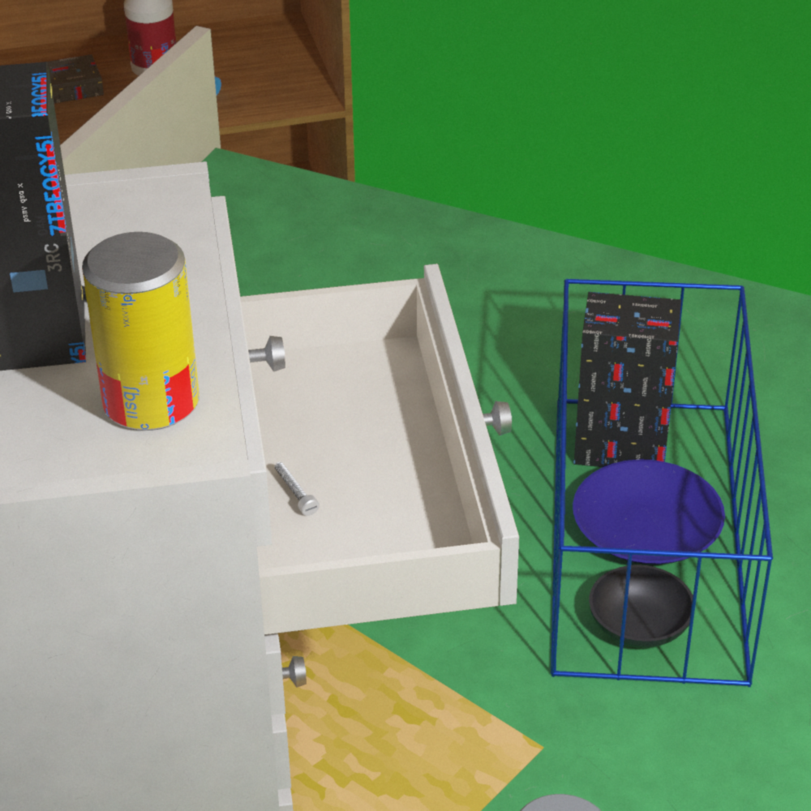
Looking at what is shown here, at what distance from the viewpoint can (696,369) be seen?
6.597 ft

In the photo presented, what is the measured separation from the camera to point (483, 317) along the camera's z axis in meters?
2.087

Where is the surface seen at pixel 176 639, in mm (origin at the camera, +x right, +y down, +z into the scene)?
(-160, 164, 1282)

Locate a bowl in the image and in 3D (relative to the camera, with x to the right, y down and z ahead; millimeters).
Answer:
[646, 606], at (228, 190, 1731)

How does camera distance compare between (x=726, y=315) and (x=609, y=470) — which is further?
(x=726, y=315)

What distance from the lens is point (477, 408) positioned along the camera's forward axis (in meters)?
1.413

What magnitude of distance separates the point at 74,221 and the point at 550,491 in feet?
2.092

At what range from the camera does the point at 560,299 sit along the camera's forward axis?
2112 millimetres

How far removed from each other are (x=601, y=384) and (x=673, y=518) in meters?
0.151

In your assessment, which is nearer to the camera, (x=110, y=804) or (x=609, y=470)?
(x=110, y=804)

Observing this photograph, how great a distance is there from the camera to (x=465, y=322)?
2.080m

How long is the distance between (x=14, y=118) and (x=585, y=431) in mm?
850

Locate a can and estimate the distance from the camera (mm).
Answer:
[142,330], 1174 mm

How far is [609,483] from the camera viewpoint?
1846 mm

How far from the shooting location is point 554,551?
1.787 m

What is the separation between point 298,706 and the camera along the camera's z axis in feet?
5.397

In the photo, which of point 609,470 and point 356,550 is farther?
point 609,470

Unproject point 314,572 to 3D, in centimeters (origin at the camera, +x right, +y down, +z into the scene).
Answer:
(-6.5, 11.9, 129.8)

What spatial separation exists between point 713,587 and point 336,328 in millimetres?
464
